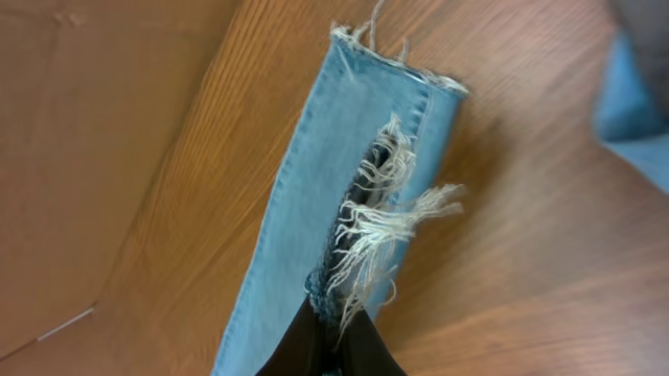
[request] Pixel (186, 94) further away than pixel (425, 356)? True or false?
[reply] true
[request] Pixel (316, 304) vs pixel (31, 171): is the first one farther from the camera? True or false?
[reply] false
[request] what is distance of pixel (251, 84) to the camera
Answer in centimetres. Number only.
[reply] 36.9
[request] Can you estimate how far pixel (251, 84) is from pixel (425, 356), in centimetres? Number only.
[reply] 33.0
